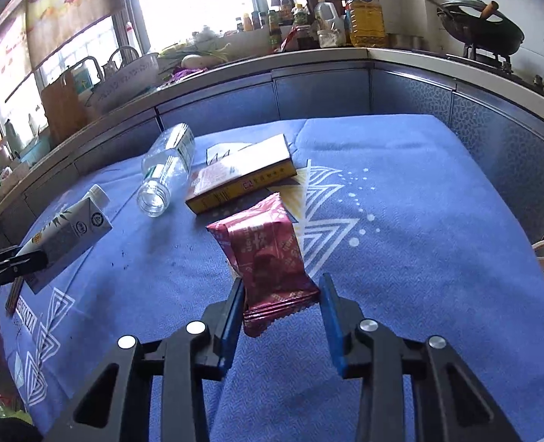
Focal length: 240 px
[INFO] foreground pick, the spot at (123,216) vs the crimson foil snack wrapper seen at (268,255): the crimson foil snack wrapper seen at (268,255)
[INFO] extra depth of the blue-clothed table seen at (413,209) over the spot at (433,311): 55 mm
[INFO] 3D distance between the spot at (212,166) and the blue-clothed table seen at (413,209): 221 mm
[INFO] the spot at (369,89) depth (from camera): 740 mm
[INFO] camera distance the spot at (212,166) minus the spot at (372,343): 203 mm
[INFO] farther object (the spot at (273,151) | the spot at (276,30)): the spot at (276,30)
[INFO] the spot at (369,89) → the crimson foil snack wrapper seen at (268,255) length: 894 mm
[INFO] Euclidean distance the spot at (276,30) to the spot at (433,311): 1298 mm
